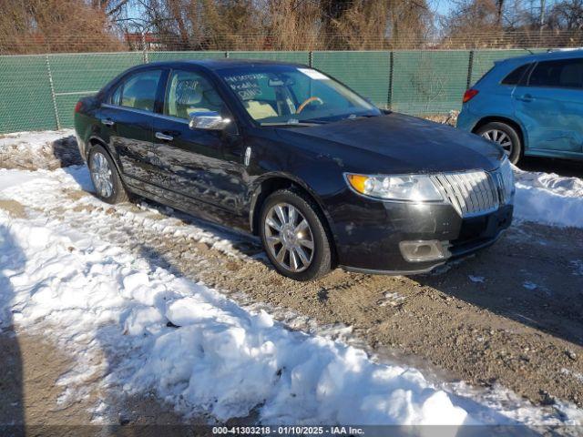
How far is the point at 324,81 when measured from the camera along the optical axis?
5152 mm

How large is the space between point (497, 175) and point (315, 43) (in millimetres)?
16830

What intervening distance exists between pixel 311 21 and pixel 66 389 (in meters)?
19.1

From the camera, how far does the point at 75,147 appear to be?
9.34m

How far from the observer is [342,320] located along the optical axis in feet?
11.3

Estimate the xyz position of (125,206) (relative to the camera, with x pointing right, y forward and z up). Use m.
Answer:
(-1.91, 6.02, 0.14)

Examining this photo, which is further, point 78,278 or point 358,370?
point 78,278

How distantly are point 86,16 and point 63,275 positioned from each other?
15.2 meters

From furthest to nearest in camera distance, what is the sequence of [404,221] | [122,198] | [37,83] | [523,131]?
1. [37,83]
2. [523,131]
3. [122,198]
4. [404,221]

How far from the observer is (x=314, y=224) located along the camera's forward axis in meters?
3.68

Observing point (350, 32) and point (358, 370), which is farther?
point (350, 32)

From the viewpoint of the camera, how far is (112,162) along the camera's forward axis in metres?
5.83

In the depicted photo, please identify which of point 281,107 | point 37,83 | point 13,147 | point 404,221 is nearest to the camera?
point 404,221

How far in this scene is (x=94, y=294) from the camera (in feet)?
12.4

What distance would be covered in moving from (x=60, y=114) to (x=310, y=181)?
11.0 m

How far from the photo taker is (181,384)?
9.25ft

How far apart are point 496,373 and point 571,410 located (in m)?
0.40

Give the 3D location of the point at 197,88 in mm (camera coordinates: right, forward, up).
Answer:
(-837, 4641, 1152)

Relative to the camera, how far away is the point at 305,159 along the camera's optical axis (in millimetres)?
3703

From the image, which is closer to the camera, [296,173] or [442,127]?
[296,173]

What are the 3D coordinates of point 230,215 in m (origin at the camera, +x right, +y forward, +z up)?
(-0.51, 4.36, 0.03)

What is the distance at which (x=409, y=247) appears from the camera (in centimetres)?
349

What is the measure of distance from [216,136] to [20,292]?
190cm
